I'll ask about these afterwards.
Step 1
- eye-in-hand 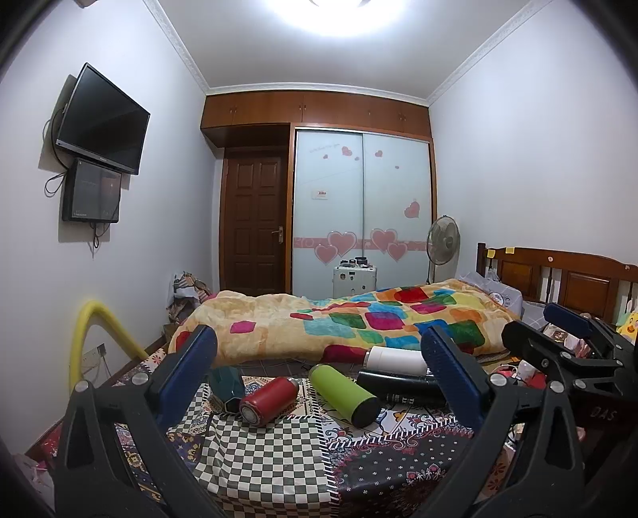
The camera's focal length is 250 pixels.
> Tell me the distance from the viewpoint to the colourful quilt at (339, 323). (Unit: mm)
898
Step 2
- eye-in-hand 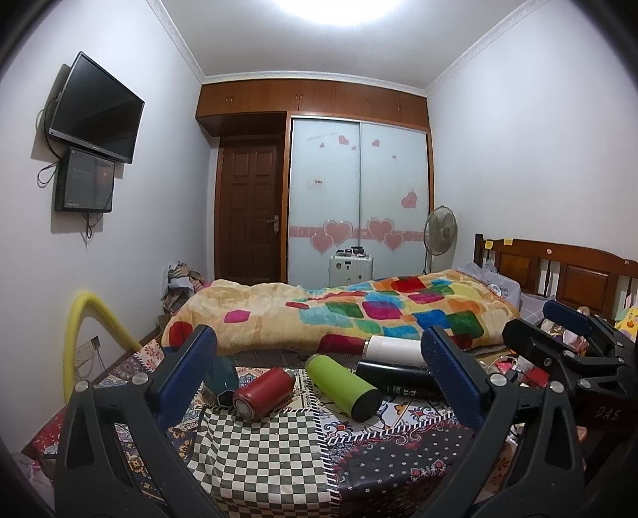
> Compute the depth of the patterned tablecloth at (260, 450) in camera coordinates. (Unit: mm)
260
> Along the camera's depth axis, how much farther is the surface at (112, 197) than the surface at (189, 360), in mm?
954
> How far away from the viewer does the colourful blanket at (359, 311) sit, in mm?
958
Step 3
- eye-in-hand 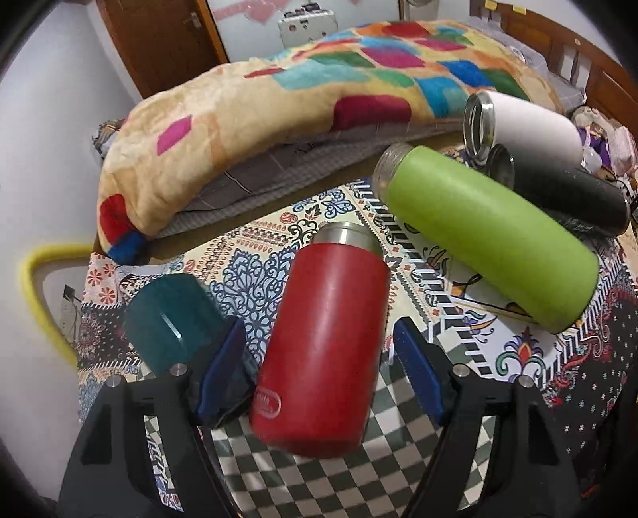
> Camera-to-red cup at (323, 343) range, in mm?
104
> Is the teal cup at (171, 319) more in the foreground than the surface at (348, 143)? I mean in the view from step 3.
Yes.
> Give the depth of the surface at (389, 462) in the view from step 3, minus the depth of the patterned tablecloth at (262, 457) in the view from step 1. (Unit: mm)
-158
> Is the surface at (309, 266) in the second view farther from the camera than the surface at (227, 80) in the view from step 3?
Yes.
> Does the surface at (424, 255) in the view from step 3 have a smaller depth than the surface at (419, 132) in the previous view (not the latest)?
Yes.
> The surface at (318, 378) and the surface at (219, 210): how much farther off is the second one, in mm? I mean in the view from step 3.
365
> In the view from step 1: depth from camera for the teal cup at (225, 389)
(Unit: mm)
377
